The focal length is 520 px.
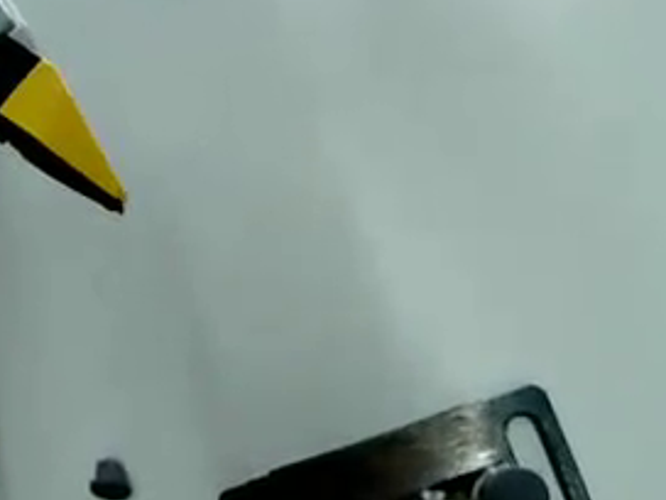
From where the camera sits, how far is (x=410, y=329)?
20.9 cm

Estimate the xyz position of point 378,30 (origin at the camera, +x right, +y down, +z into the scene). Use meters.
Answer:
(0.023, -0.128, 0.285)

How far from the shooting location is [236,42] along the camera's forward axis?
0.301 metres

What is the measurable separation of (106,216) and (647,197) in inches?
10.83

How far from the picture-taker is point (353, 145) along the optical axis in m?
0.252

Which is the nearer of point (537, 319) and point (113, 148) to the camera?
point (537, 319)

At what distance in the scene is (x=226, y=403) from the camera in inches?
8.27

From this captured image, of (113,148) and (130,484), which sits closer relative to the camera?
(130,484)

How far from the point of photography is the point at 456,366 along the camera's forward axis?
199mm

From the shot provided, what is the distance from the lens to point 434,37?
0.903 feet

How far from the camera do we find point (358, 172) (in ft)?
0.802

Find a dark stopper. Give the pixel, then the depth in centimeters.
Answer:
(512, 498), 11.9 centimeters

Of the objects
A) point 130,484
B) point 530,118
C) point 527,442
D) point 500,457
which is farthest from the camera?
point 530,118

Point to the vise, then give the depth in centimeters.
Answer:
[351,484], 14.8 centimeters

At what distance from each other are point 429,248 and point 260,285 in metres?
0.076

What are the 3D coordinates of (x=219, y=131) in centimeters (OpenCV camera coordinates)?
(-6.3, -6.4, 27.2)

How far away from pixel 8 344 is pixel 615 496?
303 mm

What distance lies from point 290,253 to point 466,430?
4.57 inches

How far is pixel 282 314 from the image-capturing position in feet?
0.727
